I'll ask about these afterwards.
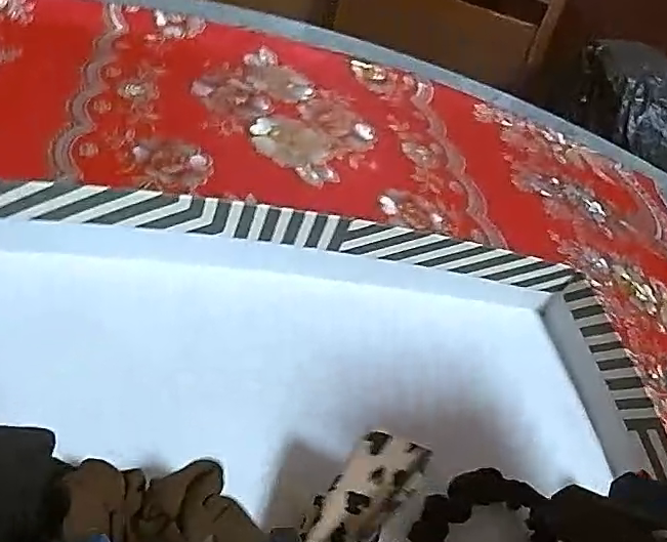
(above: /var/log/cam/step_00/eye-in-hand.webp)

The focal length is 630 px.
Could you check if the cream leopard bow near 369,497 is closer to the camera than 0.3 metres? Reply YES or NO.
YES.
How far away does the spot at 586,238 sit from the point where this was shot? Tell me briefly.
About 0.471 metres.
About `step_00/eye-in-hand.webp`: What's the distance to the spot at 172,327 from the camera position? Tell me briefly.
That's 0.243 metres.
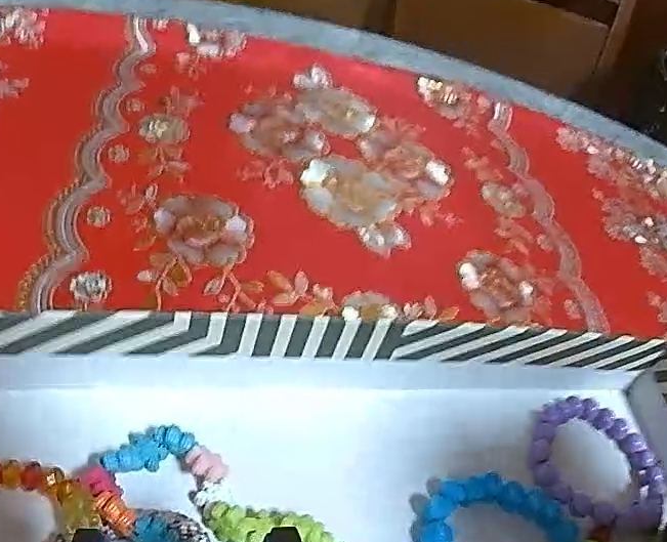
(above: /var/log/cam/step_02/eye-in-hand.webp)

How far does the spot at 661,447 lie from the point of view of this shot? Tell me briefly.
The spot at 661,447 sits about 0.256 metres away.
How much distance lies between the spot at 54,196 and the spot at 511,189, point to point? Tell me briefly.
They're about 0.268 metres apart.
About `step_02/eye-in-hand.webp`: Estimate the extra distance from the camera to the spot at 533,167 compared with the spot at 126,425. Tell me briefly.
That's about 0.238 metres.
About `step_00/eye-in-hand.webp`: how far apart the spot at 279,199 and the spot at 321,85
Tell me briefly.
~0.176 metres
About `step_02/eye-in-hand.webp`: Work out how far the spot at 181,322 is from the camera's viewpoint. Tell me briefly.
That's 0.184 metres.
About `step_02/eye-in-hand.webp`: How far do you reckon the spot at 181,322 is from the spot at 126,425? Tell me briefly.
Around 0.038 metres, point to point.
